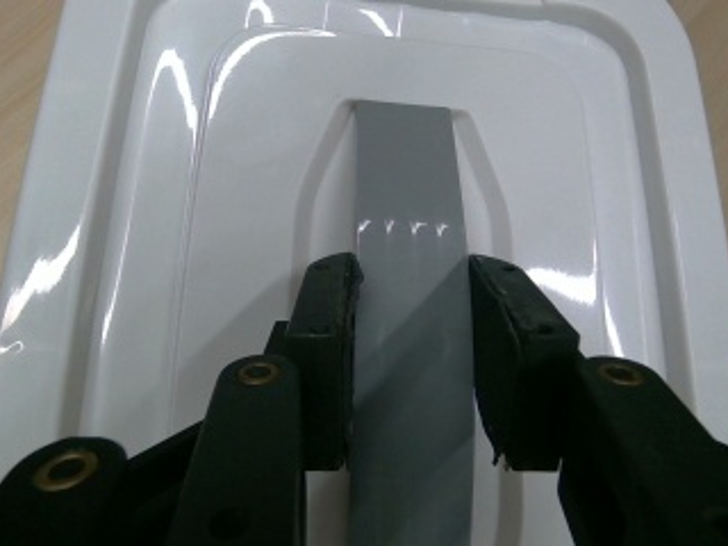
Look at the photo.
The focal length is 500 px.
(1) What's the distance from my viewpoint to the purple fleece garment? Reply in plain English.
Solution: I can't answer that: there isn't a purple fleece garment in the photo.
